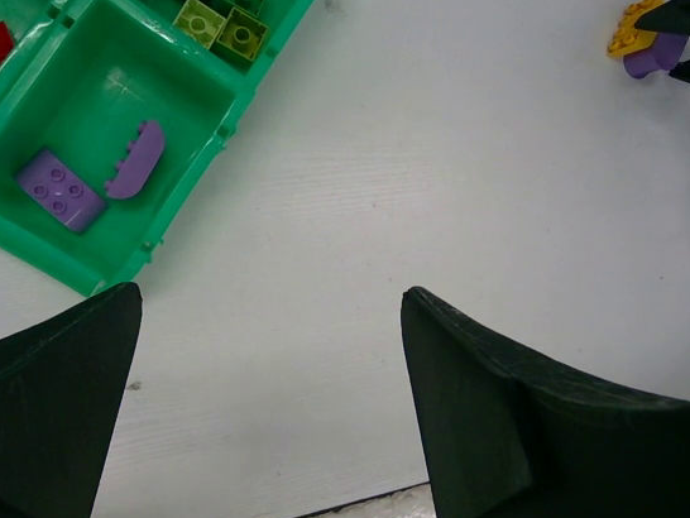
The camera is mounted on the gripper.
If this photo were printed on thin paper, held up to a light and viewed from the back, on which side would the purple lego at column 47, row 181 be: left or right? Right
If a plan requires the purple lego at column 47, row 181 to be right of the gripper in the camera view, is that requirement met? No
